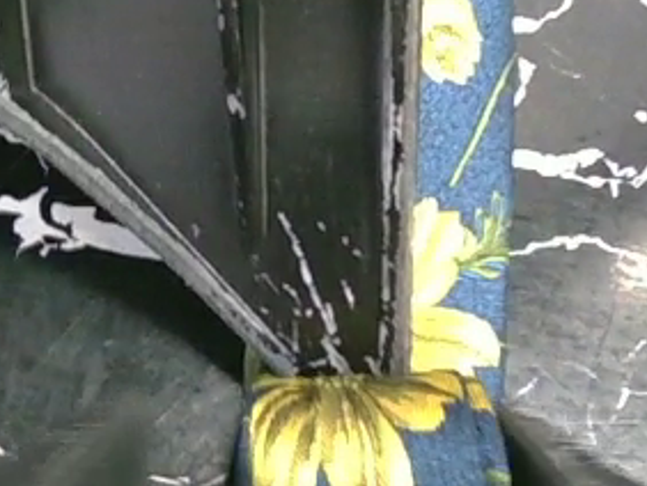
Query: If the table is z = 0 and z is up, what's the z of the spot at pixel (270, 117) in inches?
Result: 1.8
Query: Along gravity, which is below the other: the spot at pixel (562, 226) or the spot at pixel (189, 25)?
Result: spot at pixel (562, 226)
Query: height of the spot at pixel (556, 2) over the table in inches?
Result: 0.0
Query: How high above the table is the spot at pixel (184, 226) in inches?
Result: 1.2
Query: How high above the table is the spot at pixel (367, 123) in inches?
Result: 1.9
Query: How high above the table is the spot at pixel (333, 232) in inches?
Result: 1.4
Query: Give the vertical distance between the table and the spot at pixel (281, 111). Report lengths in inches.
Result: 1.9
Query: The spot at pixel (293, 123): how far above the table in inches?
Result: 1.8
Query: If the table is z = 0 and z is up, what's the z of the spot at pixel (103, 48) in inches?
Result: 1.9
